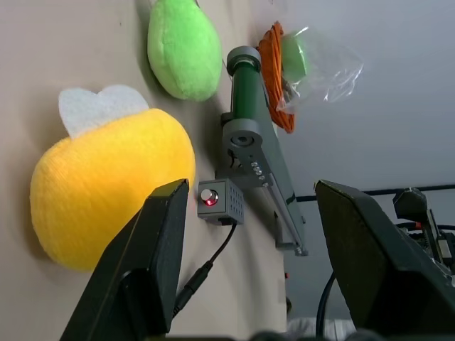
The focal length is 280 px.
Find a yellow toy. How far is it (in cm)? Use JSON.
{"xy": [106, 184], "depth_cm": 11.0}
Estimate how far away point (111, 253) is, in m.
0.065
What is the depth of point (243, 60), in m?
0.286
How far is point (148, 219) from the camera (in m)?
0.073
